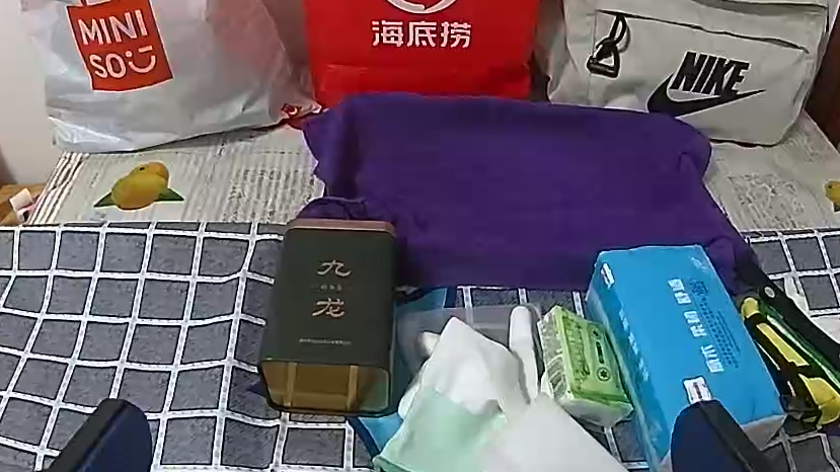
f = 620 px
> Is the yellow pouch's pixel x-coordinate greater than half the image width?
yes
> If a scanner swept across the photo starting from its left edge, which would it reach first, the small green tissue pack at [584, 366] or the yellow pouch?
the small green tissue pack
